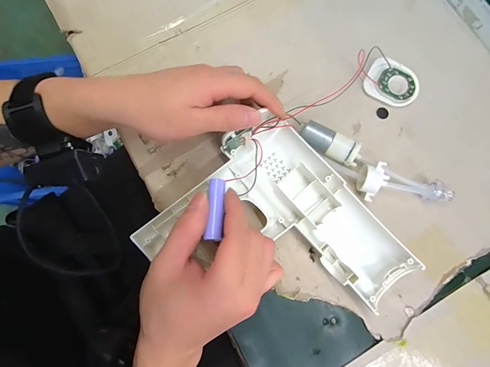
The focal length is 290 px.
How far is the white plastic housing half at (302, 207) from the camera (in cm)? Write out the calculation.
Edge pixels: (230, 155), (378, 315)
True size ≈ 20.3 cm
Size in pixels = sqrt((378 - 230)^2 + (315 - 155)^2) = 218 px
Depth = focal length * true size / size in pixels = 290 * 20.3 / 218 = 27.0 cm
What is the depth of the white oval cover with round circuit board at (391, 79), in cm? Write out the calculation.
Edge pixels: (367, 72), (417, 96)
True size ≈ 6.2 cm
Size in pixels = sqrt((417 - 367)^2 + (96 - 72)^2) = 55 px
Depth = focal length * true size / size in pixels = 290 * 6.2 / 55 = 32.7 cm
